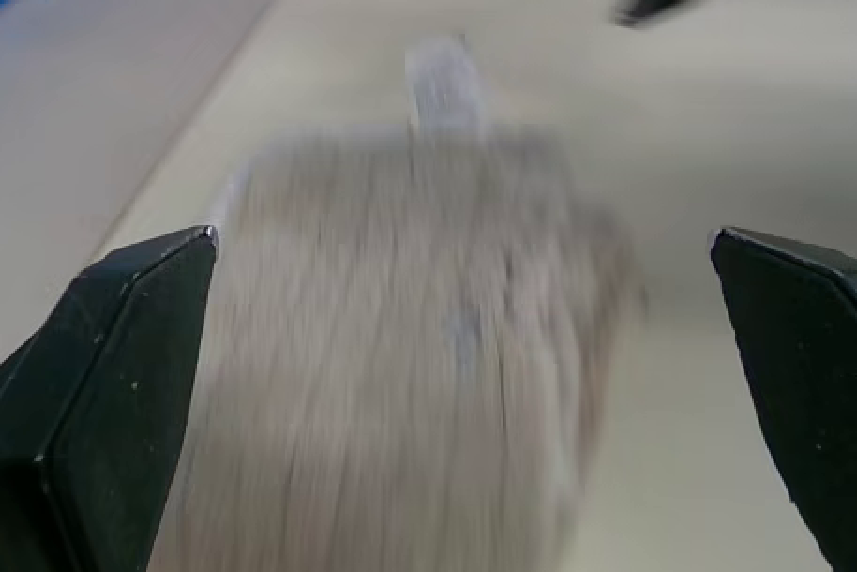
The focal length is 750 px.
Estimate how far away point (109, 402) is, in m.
0.067
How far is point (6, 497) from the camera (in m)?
0.058
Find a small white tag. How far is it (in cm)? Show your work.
Position in the image: (443, 85)
Endpoints: (409, 91), (478, 82)
Apparent span = √((478 − 409)² + (91 − 82)²) = 70 px
Actual span ≈ 3.0 cm
Depth = focal length × actual span / apparent span = 750 × 3.0 / 70 = 32.1 cm
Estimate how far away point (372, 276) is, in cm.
24.8
